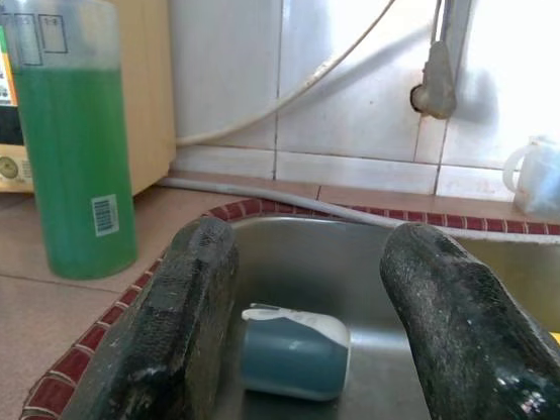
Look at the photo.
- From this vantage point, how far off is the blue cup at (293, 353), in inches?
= 14.0
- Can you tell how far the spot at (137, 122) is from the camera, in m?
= 0.358
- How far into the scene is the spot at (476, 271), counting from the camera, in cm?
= 7.3
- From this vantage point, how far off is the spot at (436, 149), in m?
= 0.458
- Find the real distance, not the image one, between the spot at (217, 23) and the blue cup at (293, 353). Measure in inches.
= 13.9
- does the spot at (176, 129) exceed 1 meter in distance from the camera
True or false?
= false
